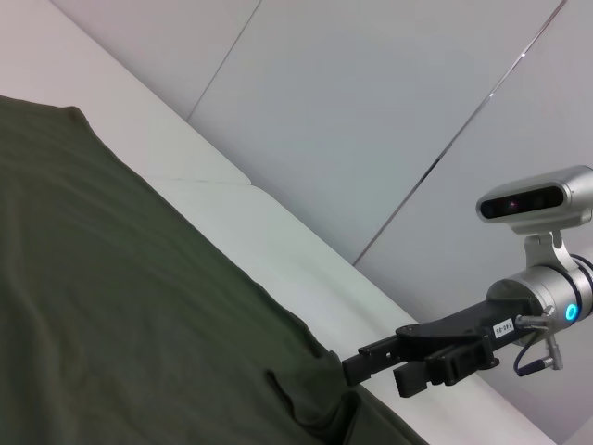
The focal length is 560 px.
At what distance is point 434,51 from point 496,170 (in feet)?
0.626

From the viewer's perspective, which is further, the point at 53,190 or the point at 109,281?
the point at 53,190

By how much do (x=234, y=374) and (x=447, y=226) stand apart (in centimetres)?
51.1

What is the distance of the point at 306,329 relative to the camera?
20.95 inches

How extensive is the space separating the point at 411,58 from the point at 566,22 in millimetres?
203

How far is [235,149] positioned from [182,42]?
0.208m

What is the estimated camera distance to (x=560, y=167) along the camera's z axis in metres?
0.767

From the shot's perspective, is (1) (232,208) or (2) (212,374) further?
(1) (232,208)

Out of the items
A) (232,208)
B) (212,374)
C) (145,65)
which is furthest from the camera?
(145,65)

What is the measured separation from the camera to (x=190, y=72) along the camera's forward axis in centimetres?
97.0

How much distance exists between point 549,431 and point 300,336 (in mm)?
490

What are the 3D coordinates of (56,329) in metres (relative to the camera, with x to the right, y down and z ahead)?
(-0.139, 0.062, 0.340)

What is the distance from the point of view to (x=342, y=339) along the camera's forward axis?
23.46 inches

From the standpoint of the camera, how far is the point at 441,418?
1.938 feet

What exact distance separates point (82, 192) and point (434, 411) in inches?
16.18

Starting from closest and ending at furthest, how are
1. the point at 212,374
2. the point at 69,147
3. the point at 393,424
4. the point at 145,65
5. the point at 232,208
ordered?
1. the point at 212,374
2. the point at 393,424
3. the point at 69,147
4. the point at 232,208
5. the point at 145,65

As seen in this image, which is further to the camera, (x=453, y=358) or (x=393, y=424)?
(x=393, y=424)

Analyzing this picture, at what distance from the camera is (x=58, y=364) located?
0.316 m

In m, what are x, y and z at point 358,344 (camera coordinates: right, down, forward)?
(0.073, 0.128, 0.613)

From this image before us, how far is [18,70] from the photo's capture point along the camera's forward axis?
663 millimetres

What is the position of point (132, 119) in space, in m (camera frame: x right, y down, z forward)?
(-0.217, -0.148, 0.783)

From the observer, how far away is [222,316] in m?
0.472

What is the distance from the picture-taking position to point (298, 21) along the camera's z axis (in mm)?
885
